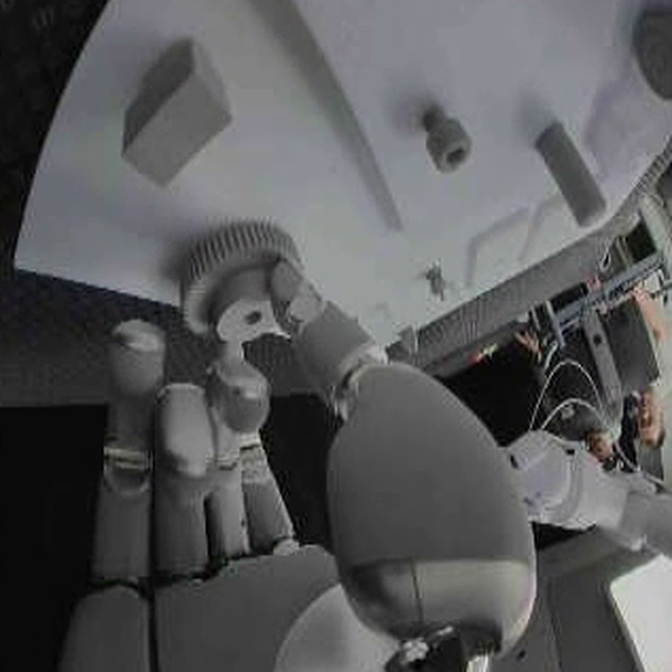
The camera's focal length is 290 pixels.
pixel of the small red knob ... Not in the image
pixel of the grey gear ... (x=238, y=283)
